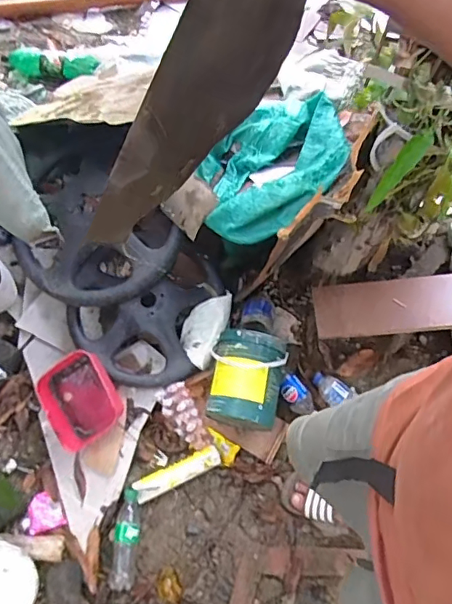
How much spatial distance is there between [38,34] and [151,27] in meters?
0.441

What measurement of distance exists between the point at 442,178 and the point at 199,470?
870 mm

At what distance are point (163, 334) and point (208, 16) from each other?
0.862 meters

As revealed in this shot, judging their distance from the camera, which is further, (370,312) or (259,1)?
(370,312)

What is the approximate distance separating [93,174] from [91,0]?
3.470ft

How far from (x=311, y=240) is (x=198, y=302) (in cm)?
34.3

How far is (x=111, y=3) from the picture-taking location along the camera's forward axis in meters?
1.904

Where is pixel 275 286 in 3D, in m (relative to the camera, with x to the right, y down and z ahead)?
(0.141, -0.050, 1.446)

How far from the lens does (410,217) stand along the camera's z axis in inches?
42.75

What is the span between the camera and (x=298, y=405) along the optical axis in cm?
133.3

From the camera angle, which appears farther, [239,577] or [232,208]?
[239,577]

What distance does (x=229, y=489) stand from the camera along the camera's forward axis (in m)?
1.311

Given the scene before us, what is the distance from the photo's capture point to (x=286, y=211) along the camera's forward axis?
1.114 m

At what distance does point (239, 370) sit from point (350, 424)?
0.548m

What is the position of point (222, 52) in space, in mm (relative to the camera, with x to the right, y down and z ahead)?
(-4, -320, 611)

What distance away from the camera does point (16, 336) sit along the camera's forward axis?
52.20 inches

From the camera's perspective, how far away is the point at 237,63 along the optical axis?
633mm

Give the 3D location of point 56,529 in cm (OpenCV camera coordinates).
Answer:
(-39.2, 51.5, 123.0)

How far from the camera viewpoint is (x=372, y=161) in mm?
1072

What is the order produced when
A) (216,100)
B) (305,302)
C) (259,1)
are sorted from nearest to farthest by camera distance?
(259,1), (216,100), (305,302)

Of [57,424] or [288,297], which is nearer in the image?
[57,424]

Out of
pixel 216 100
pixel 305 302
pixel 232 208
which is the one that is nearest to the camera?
pixel 216 100

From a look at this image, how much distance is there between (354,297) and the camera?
1309mm
